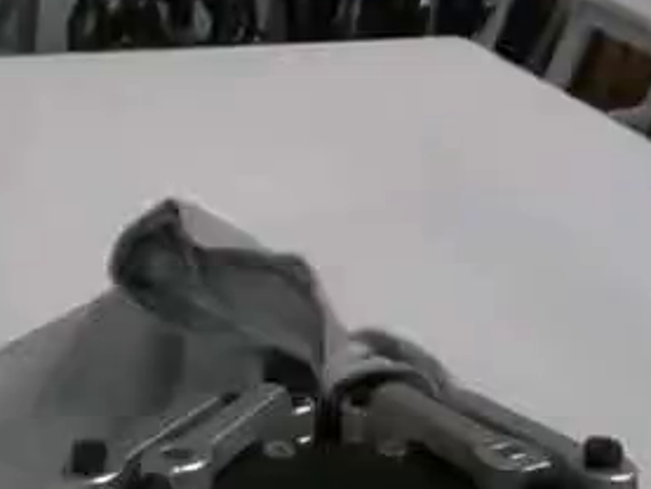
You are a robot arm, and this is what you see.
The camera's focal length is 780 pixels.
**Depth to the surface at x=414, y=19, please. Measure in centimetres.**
Approximately 149.2 cm.

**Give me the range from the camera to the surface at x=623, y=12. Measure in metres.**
Approximately 1.469 m.

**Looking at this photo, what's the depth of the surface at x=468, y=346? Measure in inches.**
Approximately 17.1 in.

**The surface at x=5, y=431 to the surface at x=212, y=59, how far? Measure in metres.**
Approximately 0.449 m.

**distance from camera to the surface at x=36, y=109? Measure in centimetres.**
Approximately 50.9 cm.

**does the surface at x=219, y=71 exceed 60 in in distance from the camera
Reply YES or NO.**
NO.

